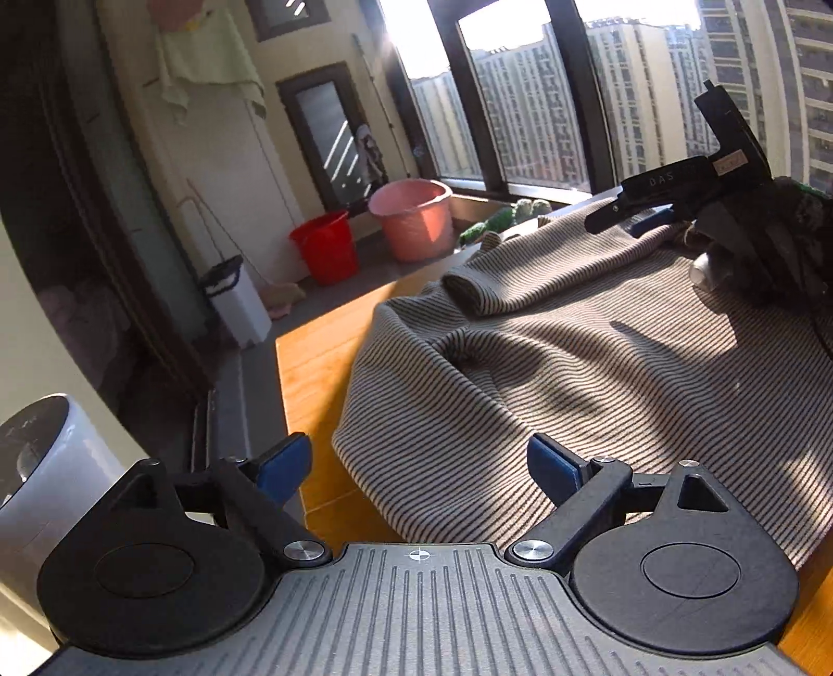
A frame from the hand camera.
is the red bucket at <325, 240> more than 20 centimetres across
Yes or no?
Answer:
Yes.
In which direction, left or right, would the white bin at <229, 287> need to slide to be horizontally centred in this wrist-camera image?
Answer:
Right.
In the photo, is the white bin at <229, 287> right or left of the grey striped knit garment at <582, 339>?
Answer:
Left.
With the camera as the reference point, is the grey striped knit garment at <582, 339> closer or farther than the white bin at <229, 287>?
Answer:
Closer.
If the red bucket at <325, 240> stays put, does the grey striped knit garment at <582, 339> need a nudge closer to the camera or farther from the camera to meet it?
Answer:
Farther.
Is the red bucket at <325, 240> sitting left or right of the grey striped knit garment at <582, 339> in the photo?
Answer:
Left.
